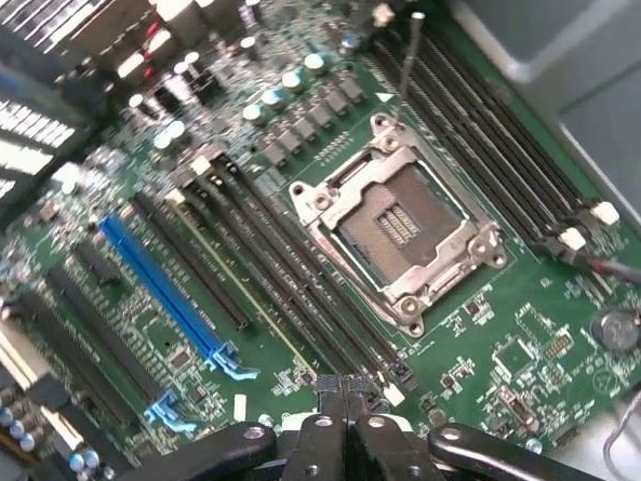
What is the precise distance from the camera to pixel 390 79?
0.739ft

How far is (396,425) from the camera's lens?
10.7 cm

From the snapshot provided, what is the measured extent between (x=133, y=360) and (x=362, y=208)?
14.5 centimetres

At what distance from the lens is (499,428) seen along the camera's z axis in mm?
220

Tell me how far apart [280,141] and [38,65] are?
0.376 ft

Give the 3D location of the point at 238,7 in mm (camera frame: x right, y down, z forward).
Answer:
(-42, -119, 218)

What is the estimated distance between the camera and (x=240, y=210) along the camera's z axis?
0.221 m

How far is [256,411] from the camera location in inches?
8.86

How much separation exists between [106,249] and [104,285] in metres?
0.020

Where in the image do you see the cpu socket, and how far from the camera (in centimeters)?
[403,228], 22.3 centimeters

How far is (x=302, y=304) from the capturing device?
0.724 ft

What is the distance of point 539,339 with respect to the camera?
222 millimetres

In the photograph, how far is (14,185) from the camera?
0.715ft

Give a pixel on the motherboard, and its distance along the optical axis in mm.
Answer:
(510,343), 222 mm

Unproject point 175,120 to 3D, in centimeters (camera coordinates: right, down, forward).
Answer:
(-7.8, -6.5, 22.9)

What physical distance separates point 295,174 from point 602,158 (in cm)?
15.3
